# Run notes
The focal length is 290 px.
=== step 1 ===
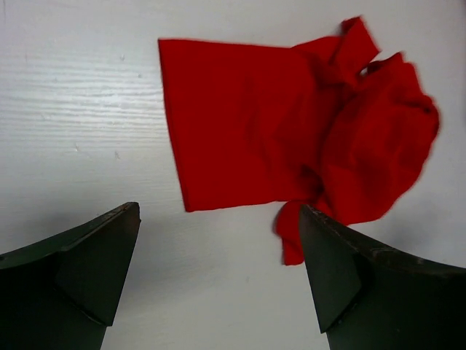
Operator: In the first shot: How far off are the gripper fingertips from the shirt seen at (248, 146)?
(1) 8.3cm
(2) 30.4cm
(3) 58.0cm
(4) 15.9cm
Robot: (4)
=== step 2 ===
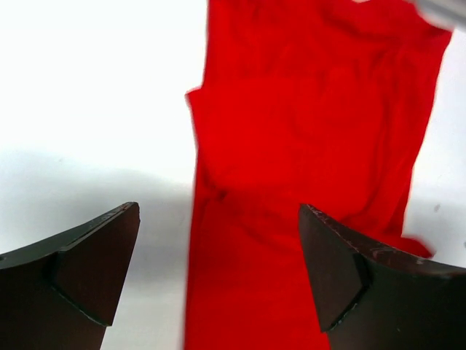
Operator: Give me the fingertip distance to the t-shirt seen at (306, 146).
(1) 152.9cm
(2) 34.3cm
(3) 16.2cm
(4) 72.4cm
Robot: (3)
